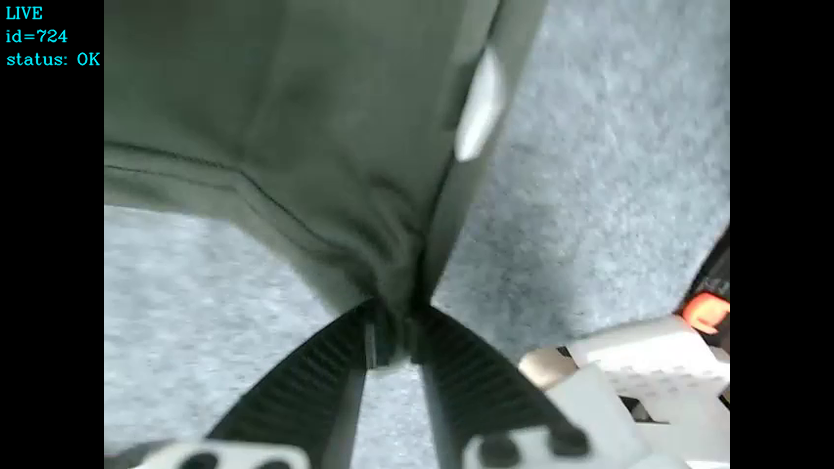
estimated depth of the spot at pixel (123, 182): 15.7 cm.
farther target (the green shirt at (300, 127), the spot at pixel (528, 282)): The spot at pixel (528, 282).
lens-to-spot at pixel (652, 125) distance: 17.5 cm.
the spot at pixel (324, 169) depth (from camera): 15.9 cm.
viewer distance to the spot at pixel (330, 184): 16.0 cm.
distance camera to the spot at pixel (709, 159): 18.4 cm.
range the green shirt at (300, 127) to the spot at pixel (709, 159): 16.5 cm.
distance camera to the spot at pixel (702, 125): 17.7 cm.
